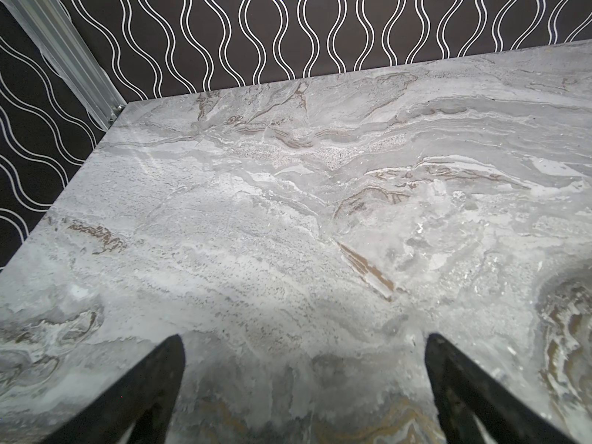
point (516, 298) depth value	14.6 cm
distance between point (295, 50) and point (301, 115)	14.6 cm
distance camera to point (118, 99)	41.6 cm
range to point (141, 104)	37.2 cm
camera depth of point (229, 232)	20.7 cm
direct distance point (141, 104)–point (25, 343)	31.1 cm
point (301, 115) distance to camera	29.6 cm
